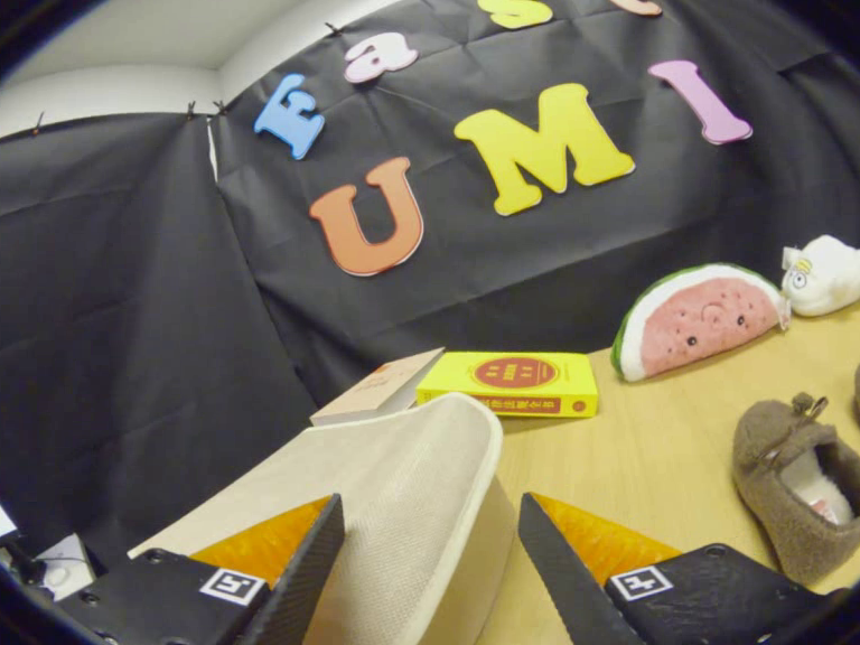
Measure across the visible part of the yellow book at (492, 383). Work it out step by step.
Actual span ≈ 26.6 cm
Edges: (419, 383), (596, 385)
Apparent span = √((596 - 419)² + (385 - 383)²) = 177 px
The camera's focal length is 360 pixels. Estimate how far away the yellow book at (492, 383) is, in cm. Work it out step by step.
Depth = focal length · actual span / apparent span = 360 · 26.6 / 177 = 54.1 cm
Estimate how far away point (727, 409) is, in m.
0.325
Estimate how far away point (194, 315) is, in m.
0.848
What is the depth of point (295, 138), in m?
0.878
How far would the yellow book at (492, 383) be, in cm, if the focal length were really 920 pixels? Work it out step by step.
Depth = focal length · actual span / apparent span = 920 · 26.6 / 177 = 138.3 cm
